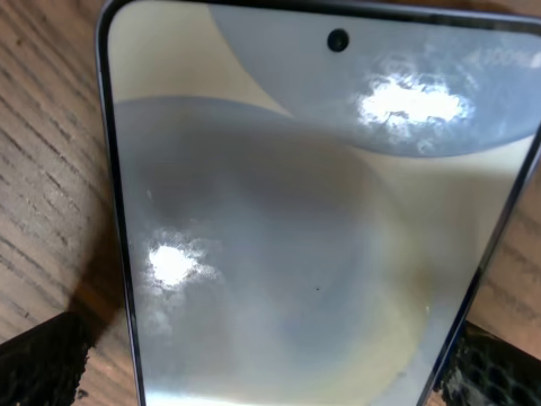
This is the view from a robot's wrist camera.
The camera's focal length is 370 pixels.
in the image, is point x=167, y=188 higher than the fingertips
Yep
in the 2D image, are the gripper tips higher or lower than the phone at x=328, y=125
Lower
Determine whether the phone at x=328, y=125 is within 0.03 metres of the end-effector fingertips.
Nope
